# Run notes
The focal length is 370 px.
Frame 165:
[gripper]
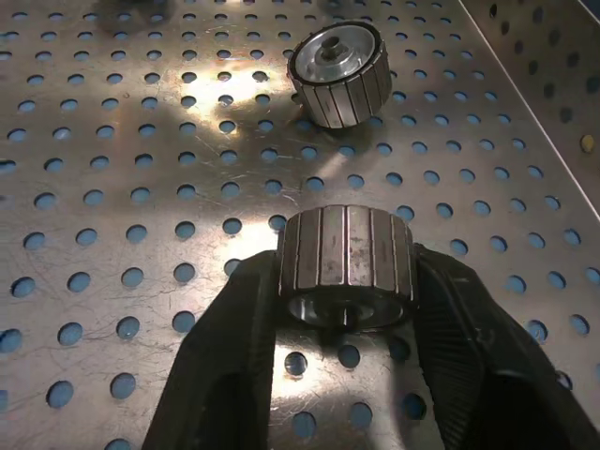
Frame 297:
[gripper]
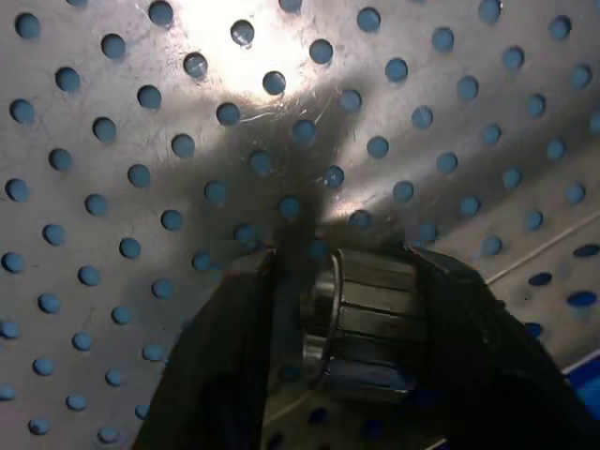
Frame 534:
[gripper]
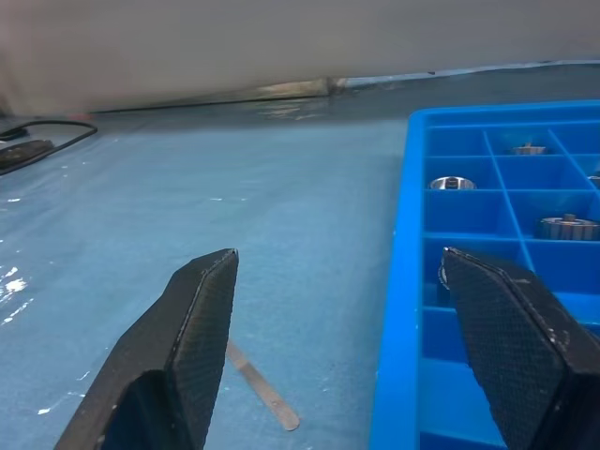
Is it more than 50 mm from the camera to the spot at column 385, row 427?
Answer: yes
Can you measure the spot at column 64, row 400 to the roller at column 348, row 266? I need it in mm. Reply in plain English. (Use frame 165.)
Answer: I'd say 80 mm.
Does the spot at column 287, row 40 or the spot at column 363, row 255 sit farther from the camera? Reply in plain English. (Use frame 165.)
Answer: The spot at column 287, row 40 is the farther one.
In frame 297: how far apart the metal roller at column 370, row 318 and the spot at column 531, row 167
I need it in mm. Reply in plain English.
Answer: Around 63 mm, point to point.
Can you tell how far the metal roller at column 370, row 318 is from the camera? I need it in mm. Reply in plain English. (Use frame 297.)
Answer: I'd estimate 87 mm.
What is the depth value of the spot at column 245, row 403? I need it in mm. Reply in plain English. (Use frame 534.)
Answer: It's 178 mm away.
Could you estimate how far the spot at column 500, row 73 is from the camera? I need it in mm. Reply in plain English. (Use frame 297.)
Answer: 97 mm or so.
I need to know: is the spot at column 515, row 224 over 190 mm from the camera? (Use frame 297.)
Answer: no
